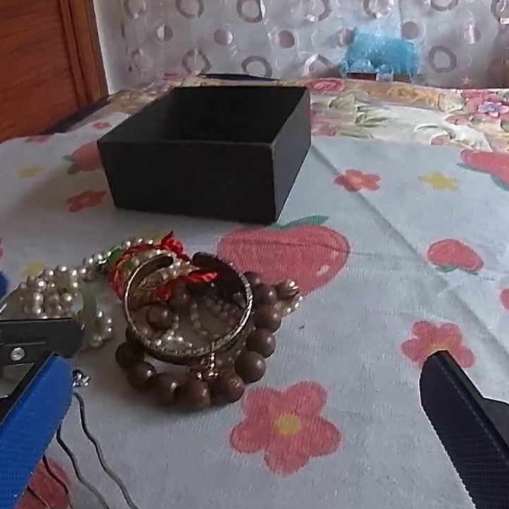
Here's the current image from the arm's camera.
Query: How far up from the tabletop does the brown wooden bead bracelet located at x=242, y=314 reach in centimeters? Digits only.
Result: 2.2
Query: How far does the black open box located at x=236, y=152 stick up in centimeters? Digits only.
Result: 5.7
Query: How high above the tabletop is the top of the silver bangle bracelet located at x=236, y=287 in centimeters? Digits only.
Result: 2.7
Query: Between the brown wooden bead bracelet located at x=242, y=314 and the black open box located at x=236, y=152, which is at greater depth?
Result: black open box
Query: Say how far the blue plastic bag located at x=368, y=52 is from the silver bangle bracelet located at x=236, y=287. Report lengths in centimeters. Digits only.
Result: 199.8
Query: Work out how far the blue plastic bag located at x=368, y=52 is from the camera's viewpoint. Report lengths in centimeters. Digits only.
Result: 189.3
